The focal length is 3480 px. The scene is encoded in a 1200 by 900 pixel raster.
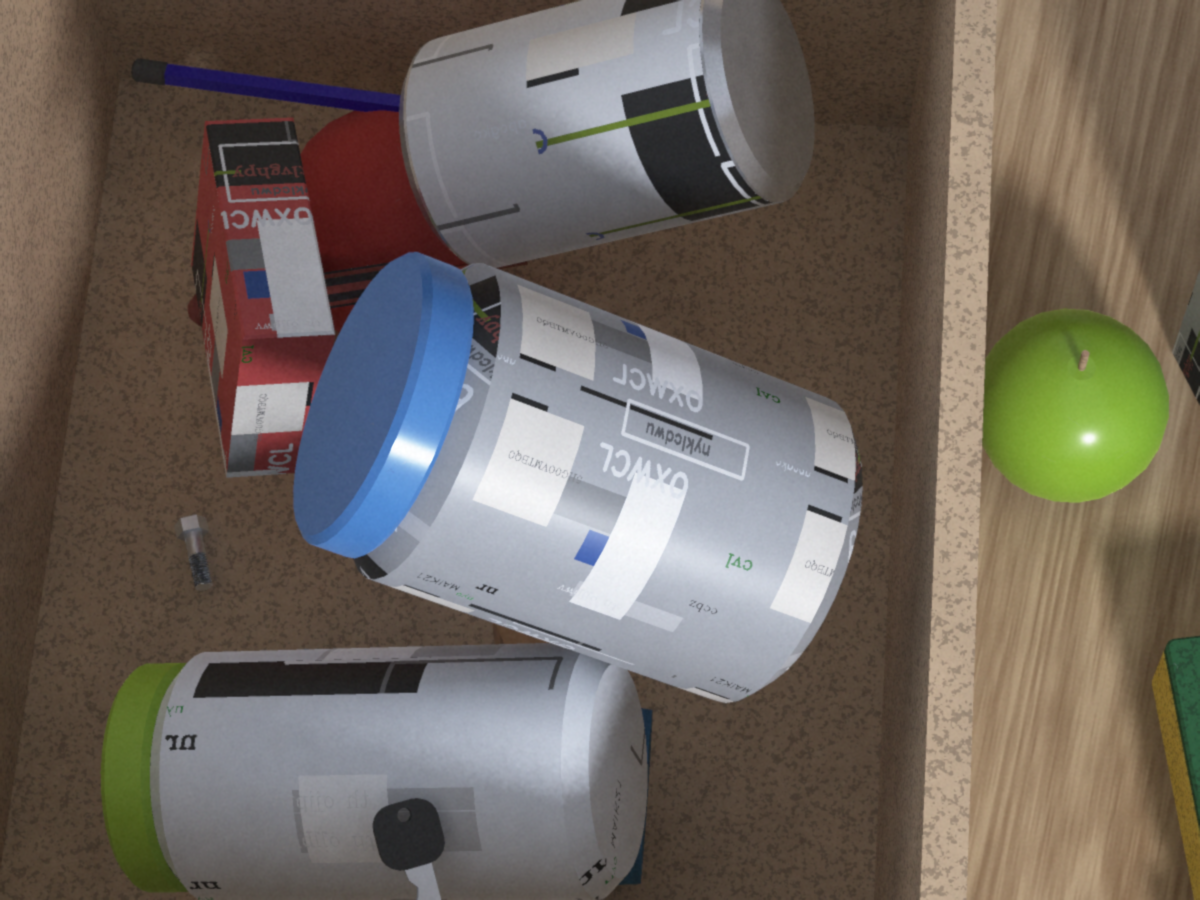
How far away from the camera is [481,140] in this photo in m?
1.05

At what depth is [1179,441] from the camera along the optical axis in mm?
1167

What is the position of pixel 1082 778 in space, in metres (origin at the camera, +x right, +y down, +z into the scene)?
(0.155, 0.106, 1.119)

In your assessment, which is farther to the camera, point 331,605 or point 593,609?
point 331,605

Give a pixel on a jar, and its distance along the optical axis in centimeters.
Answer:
(578, 477), 90.1 centimeters

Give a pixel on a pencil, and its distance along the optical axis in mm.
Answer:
[262, 86], 1144 mm

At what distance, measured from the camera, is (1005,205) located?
1.20 metres

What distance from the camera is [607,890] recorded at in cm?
97.0

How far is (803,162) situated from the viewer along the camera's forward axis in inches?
41.81

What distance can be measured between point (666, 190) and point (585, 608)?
17.0 centimetres

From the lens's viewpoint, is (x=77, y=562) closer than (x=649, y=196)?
No

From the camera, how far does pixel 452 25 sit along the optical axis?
1.17 meters

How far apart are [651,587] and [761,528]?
1.30 inches

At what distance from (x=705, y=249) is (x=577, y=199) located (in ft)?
0.50

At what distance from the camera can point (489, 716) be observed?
95.1 cm

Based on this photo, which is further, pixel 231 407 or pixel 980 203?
pixel 231 407

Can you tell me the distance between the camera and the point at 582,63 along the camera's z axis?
1.04 meters

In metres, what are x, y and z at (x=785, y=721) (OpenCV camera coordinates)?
(0.060, 0.088, 1.124)

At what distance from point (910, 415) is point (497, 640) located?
0.16 metres
